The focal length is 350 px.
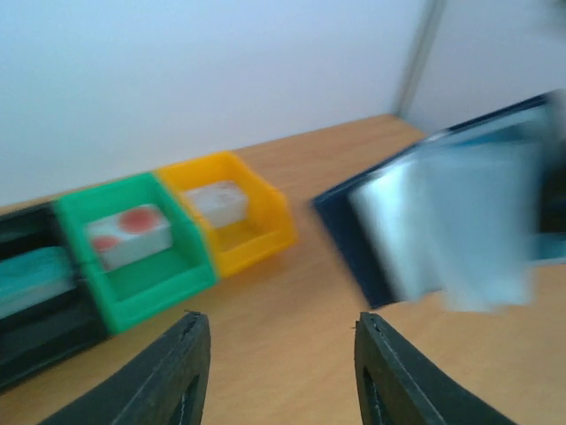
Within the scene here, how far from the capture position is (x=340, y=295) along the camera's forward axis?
1.438 feet

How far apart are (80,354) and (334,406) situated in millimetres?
260

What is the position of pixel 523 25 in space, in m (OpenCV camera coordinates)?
(0.449, -0.341, 0.635)

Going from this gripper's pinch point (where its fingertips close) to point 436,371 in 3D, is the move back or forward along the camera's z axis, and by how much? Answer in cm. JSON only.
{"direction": "back", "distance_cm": 3.2}

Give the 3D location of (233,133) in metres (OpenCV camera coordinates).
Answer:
(-0.091, -0.148, 0.668)

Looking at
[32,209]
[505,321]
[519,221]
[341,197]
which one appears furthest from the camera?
[505,321]

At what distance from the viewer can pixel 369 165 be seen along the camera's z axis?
68.9 cm

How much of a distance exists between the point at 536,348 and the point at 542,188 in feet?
1.060

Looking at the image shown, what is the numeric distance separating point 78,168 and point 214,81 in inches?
10.22

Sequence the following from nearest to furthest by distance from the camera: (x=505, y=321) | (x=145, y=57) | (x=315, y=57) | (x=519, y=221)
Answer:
(x=519, y=221)
(x=505, y=321)
(x=145, y=57)
(x=315, y=57)

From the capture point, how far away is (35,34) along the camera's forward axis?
1.360ft

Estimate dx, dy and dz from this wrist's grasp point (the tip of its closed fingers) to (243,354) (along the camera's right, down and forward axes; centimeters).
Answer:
(-4.0, 12.0, 27.2)

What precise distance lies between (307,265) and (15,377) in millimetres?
326

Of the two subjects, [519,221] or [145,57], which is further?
[145,57]

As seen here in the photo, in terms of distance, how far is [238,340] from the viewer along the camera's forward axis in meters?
0.379

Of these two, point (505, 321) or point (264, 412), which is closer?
point (264, 412)

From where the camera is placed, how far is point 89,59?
1.515 ft

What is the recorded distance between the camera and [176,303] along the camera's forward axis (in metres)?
0.376

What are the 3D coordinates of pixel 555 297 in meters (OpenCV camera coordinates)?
(0.376, 0.119, 0.467)

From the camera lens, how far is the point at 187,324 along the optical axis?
0.082 metres

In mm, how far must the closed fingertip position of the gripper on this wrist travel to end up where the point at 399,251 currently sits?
153

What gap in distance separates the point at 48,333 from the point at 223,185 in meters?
0.280

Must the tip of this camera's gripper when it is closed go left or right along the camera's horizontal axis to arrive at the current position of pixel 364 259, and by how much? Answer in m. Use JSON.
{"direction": "right", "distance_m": 0.058}

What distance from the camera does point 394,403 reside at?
0.058 metres

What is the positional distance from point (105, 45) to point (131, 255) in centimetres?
28.4

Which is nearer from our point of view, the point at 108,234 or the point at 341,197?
the point at 341,197

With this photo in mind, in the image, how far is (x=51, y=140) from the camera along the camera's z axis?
492mm
